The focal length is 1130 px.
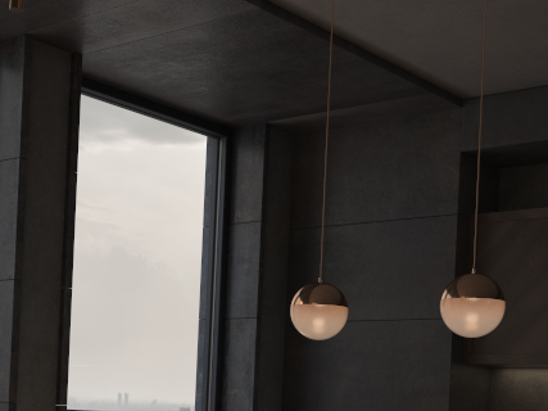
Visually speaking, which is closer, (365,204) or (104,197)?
(104,197)

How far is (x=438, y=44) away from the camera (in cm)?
588

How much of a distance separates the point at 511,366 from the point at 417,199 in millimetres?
1121

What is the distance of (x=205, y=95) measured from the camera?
6.69 m

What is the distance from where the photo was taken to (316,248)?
7.22 metres

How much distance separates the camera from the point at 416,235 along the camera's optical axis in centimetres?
679

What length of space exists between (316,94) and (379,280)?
117cm

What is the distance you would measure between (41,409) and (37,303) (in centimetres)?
53

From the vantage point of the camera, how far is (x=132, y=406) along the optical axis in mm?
6477

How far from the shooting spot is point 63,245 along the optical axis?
5820mm

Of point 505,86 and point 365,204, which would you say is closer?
point 505,86

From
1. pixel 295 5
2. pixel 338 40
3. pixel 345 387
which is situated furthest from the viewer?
pixel 345 387

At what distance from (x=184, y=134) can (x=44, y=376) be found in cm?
201

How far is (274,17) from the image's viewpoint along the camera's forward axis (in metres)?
5.44

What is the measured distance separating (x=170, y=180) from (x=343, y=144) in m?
1.12

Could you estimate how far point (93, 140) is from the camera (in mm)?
6439

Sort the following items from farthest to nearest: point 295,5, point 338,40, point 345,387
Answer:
point 345,387 > point 338,40 > point 295,5

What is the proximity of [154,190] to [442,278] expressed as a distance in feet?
5.76

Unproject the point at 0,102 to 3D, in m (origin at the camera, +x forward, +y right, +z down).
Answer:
(5.78, -1.36, -0.51)

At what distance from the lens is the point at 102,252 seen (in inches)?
252

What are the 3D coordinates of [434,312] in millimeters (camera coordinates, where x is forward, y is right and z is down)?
(6622, 928, 618)

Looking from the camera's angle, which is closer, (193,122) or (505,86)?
(505,86)

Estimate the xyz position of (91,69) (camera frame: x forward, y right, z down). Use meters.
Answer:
(6.28, -0.98, -0.71)
